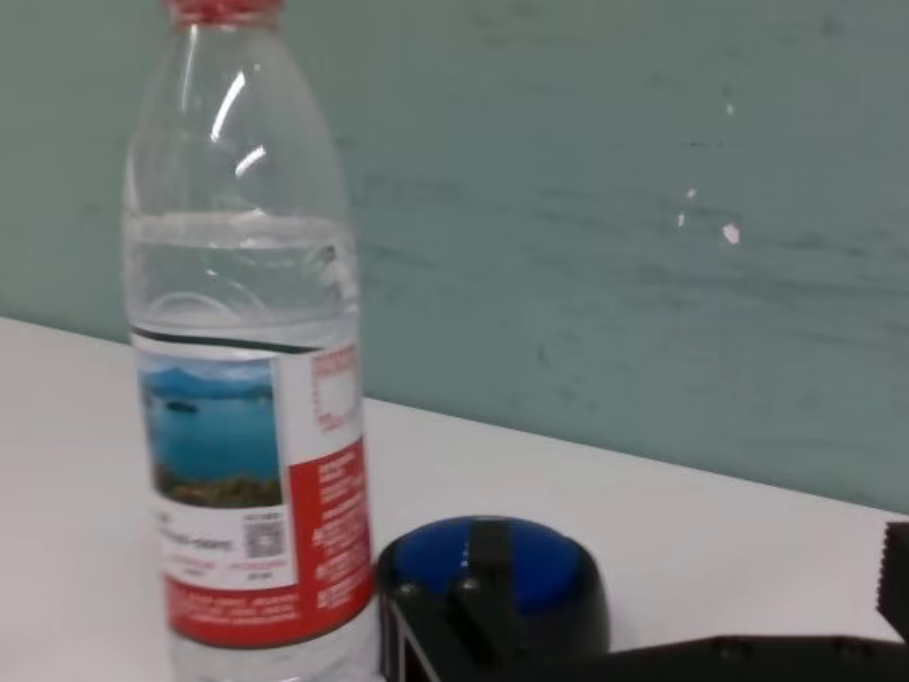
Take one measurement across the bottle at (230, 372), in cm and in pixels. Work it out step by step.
True size ≈ 5.8 cm
Endpoints: (139, 377), (358, 366)
Apparent size = √((358 − 139)² + (377 − 366)²) = 219 px
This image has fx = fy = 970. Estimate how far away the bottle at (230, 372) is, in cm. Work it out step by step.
Distance from the camera = focal length × true size ÷ apparent size = 970 × 5.8 ÷ 219 = 25.7 cm
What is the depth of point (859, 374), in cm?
45.5
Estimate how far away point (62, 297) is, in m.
0.825
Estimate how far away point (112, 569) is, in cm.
40.5
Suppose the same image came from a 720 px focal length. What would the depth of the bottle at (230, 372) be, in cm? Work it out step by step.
Distance from the camera = focal length × true size ÷ apparent size = 720 × 5.8 ÷ 219 = 19.1 cm
